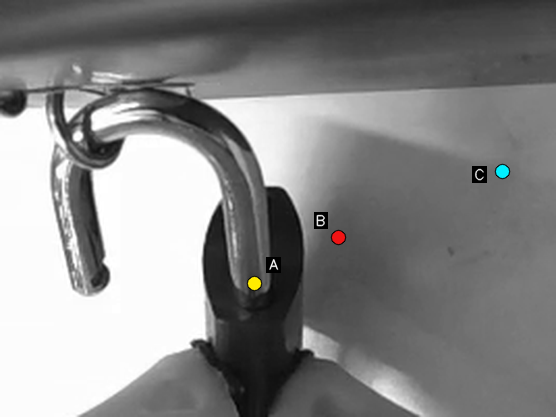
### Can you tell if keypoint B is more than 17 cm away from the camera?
No.

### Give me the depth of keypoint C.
9.9 cm.

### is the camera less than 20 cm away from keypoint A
Yes.

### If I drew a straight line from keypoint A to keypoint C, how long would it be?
3.5 cm.

